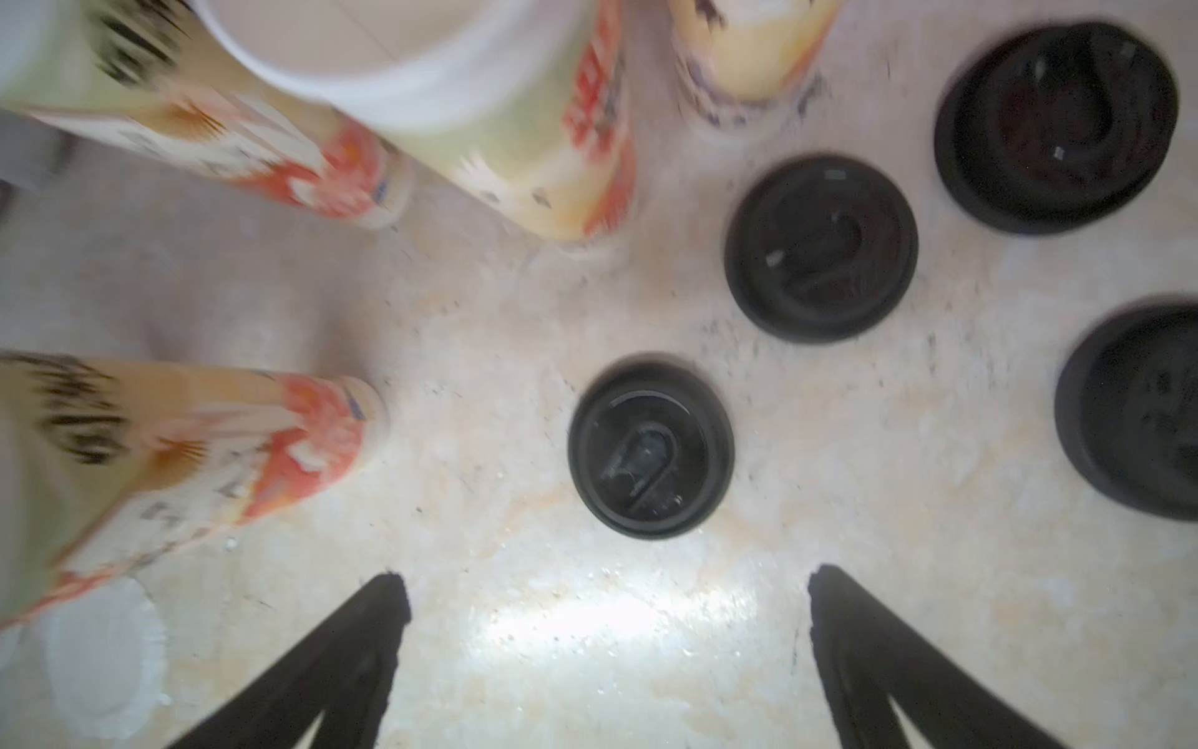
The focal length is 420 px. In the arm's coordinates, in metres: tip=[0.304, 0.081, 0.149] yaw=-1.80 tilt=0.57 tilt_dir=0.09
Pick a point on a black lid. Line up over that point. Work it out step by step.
Black lid: pixel (651, 430)
Where the gripper would land: (652, 493)
Offset right in the picture ~ -0.001 m
Offset up in the picture ~ 0.031 m
Picture right, in the arm's axes = (cos(yaw), sin(yaw)) = (cos(-1.80), sin(-1.80)) = (-0.227, -0.974)
Picture up, in the arm's axes = (-sin(yaw), cos(yaw)) = (0.974, -0.227)
Move = offset right * picture right + offset up * picture up = -0.001 * (-0.227, -0.974) + 0.031 * (0.974, -0.227) = (0.030, -0.006) m
New position = tip + move = (0.304, 0.081) + (0.030, -0.006) = (0.334, 0.075) m
Length of the move = sqrt(0.030**2 + (-0.006)**2) = 0.031 m
Already lined up (within 0.02 m)? 0.031 >= 0.02, so no
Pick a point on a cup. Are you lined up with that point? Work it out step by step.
Cup: pixel (147, 454)
Where the gripper would land: (652, 493)
Offset right in the picture ~ -0.158 m
Offset up in the picture ~ 0.026 m
Picture right, in the arm's axes = (cos(yaw), sin(yaw)) = (cos(-1.80), sin(-1.80)) = (-0.227, -0.974)
Picture up, in the arm's axes = (-sin(yaw), cos(yaw)) = (0.974, -0.227)
Move = offset right * picture right + offset up * picture up = -0.158 * (-0.227, -0.974) + 0.026 * (0.974, -0.227) = (0.061, 0.148) m
New position = tip + move = (0.304, 0.081) + (0.061, 0.148) = (0.365, 0.229) m
Length of the move = sqrt(0.061**2 + 0.148**2) = 0.160 m
Lined up (within 0.02 m)? 0.160 >= 0.02, so no
